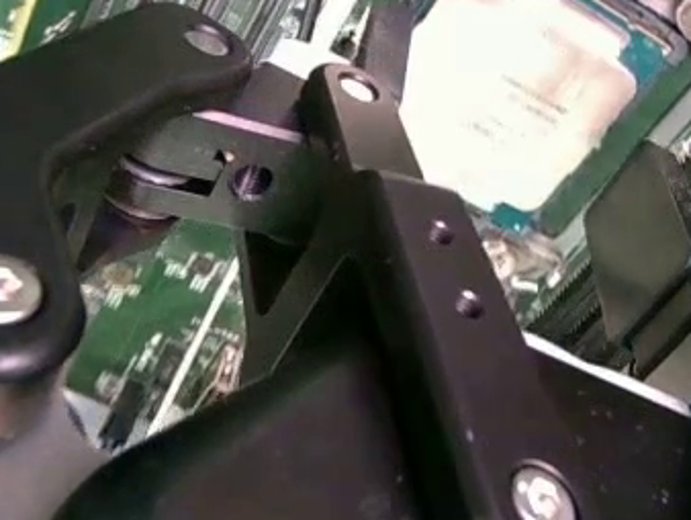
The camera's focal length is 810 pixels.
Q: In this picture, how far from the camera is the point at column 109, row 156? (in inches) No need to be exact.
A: 4 in
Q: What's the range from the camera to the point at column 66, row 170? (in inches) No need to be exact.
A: 3 in
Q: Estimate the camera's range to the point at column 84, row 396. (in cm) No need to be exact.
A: 24 cm
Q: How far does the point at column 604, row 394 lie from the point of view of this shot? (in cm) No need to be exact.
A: 9 cm
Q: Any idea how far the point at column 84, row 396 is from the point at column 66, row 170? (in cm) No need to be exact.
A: 17 cm
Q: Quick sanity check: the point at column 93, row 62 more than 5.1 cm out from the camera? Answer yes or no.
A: Yes
